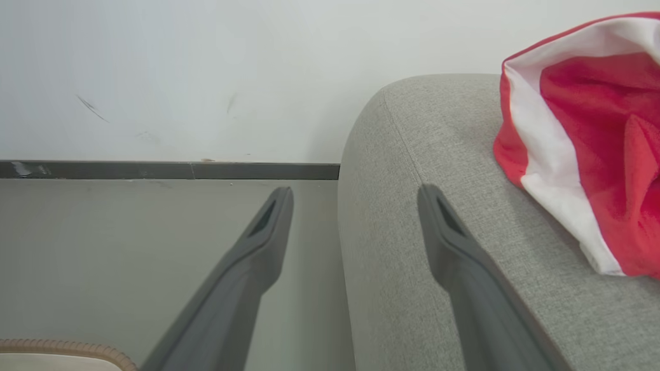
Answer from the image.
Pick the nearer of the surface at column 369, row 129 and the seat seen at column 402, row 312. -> the seat seen at column 402, row 312
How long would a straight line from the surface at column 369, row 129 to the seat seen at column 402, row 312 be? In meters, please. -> About 0.225 m apart.
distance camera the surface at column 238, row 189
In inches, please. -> 29.6 in, roughly.
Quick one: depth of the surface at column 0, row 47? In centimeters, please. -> 56.6 cm from the camera.
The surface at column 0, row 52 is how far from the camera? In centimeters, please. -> Approximately 57.1 cm.
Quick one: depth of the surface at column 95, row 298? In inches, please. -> Looks like 20.5 in.
